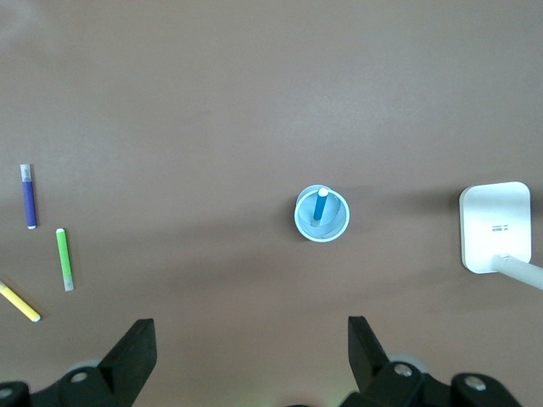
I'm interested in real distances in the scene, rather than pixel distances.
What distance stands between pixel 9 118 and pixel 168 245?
409 millimetres

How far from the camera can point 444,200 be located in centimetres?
61.0

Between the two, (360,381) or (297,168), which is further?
(297,168)

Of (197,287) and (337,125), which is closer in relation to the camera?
(337,125)

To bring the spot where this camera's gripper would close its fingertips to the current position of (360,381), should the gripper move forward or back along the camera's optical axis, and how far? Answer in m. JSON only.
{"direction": "back", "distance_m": 0.035}

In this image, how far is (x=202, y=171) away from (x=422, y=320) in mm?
521

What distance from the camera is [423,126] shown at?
1.955 ft

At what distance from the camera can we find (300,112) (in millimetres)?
610

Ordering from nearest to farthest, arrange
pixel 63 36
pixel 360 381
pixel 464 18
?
pixel 360 381 < pixel 464 18 < pixel 63 36

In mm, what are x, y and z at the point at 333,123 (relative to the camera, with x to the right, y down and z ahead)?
(110, -151, 608)

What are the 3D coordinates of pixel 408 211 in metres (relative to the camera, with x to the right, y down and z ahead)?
(0.255, 0.013, 0.618)

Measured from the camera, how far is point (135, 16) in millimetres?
609

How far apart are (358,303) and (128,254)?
477mm

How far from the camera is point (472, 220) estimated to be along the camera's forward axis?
0.59 metres

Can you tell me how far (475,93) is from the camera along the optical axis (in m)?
0.58

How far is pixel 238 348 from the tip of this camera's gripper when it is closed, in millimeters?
575

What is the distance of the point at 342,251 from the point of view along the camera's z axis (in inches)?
25.15

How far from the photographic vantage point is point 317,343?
0.67 m

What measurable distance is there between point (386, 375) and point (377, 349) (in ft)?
0.05

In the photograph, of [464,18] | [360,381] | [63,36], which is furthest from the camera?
[63,36]

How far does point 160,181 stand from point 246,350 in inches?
15.36

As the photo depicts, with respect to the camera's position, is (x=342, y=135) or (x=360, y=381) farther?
(x=342, y=135)

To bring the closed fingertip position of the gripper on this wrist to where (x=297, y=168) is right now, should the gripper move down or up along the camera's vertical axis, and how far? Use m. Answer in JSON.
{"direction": "up", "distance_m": 0.129}

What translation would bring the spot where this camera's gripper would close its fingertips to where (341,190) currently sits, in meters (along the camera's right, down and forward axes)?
(0.139, -0.087, 0.459)

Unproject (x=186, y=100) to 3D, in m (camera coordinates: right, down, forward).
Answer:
(-0.166, -0.199, 0.624)

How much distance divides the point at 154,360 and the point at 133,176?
22.26 inches

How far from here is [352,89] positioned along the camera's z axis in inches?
23.51
